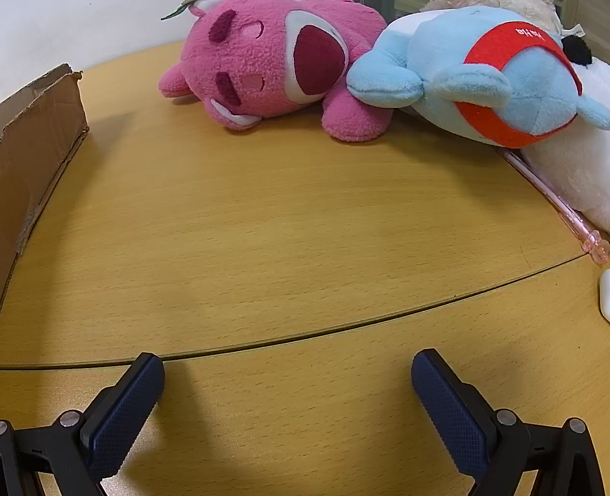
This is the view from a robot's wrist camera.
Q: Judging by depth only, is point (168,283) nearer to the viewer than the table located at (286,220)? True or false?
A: True
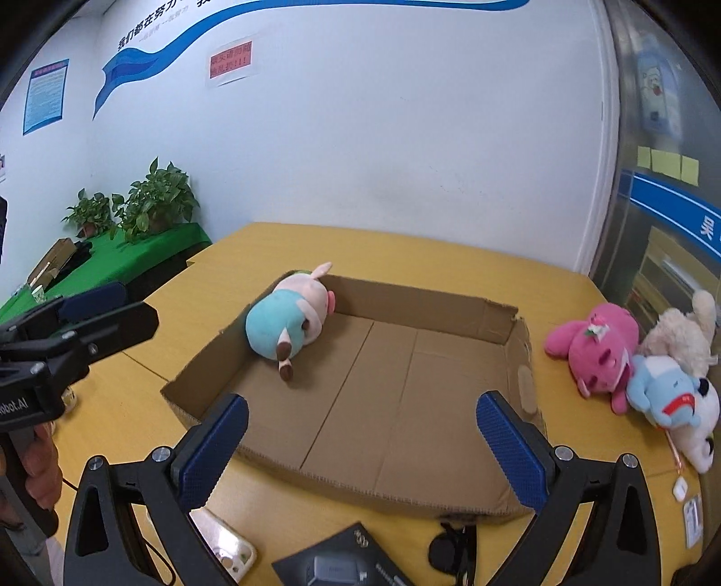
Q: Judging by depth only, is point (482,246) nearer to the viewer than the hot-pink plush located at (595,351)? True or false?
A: False
